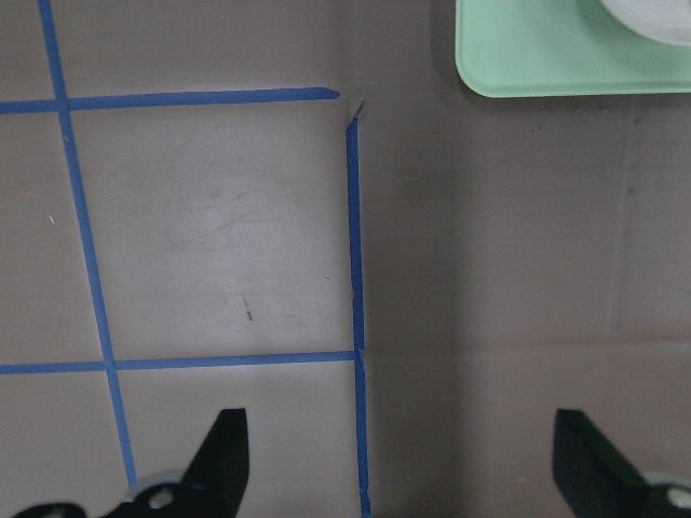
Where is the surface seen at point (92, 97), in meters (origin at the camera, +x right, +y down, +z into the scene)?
(-0.212, -0.135, 0.413)

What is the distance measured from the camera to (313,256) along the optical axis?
0.452 meters

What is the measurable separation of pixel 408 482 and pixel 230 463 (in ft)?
1.422

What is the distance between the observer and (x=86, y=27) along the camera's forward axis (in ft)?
1.310

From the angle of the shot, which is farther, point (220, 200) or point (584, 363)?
point (584, 363)

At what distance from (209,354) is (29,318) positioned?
0.168 m

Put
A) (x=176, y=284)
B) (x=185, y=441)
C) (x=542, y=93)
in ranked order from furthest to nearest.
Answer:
(x=185, y=441)
(x=176, y=284)
(x=542, y=93)

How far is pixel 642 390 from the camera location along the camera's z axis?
1.614ft

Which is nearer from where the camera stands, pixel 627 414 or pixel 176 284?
pixel 176 284

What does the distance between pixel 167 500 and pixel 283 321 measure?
36.6 centimetres

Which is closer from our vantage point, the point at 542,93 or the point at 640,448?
the point at 542,93

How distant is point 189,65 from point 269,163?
10.0 centimetres

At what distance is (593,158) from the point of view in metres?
0.434

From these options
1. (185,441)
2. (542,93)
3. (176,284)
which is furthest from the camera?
(185,441)

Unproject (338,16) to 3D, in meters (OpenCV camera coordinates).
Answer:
(-0.008, -0.196, 0.401)

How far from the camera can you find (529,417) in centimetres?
49.8

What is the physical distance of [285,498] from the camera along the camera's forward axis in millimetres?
516

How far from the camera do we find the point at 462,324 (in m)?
0.471

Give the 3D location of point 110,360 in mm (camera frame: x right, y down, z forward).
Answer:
(-225, 95, 474)

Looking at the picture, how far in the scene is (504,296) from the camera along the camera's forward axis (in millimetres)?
465

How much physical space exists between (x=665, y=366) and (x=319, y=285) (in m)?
0.346

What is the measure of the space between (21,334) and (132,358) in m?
0.104

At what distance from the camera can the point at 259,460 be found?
0.504 meters
